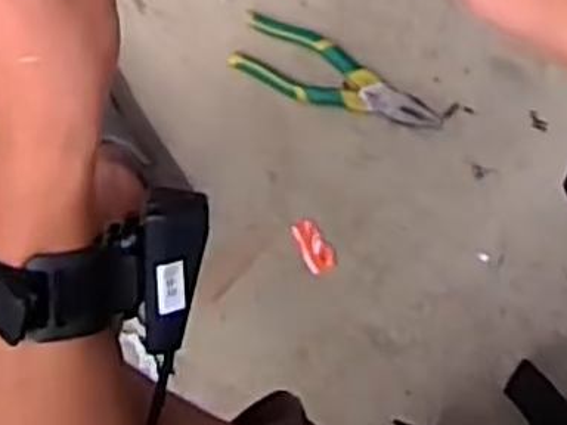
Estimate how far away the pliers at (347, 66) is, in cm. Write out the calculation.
Opposite edges: (240, 55), (439, 127)
Physical span across the line of sight ≈ 19.3 cm
Apparent span = √((439 - 240)² + (127 - 55)²) = 212 px
Focal length ≈ 960 px
Depth = focal length × physical span / apparent span = 960 × 19.3 / 212 = 87.4 cm
